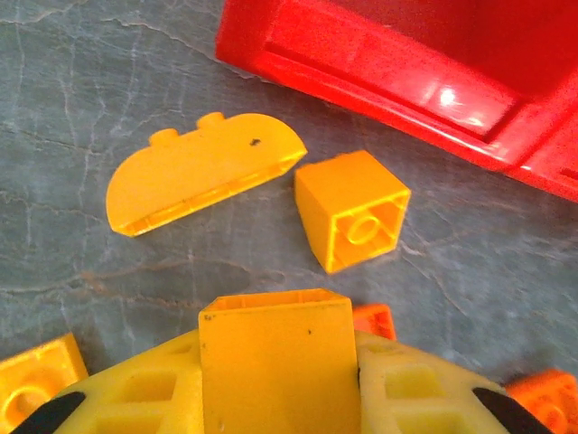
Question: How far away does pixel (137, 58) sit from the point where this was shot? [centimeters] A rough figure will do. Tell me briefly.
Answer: 14 cm from the camera.

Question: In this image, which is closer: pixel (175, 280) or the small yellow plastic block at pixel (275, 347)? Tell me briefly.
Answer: It's the small yellow plastic block at pixel (275, 347).

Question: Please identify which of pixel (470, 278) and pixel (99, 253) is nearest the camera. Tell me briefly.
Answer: Pixel (99, 253) is closer.

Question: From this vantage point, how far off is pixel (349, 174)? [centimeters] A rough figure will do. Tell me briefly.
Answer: The camera is 13 cm from pixel (349, 174).

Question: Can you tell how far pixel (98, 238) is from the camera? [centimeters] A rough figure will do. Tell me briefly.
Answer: 13 cm or so.

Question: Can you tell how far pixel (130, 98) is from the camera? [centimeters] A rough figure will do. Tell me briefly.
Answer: Maybe 13 cm.

